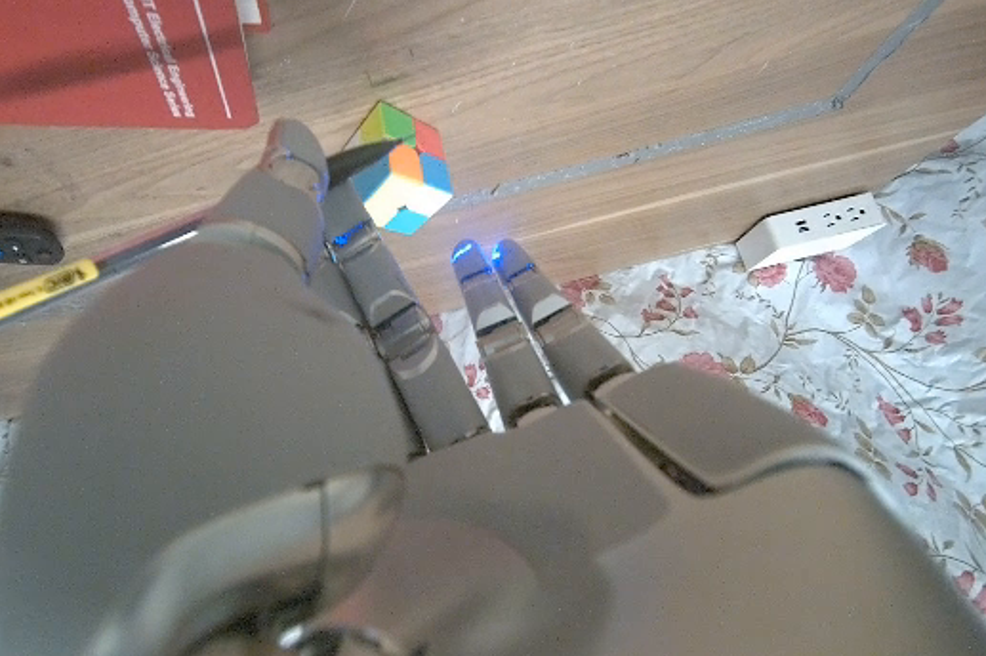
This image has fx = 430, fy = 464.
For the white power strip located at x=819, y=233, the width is 2.3 inches.
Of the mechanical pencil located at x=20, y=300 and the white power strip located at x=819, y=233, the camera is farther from the white power strip.
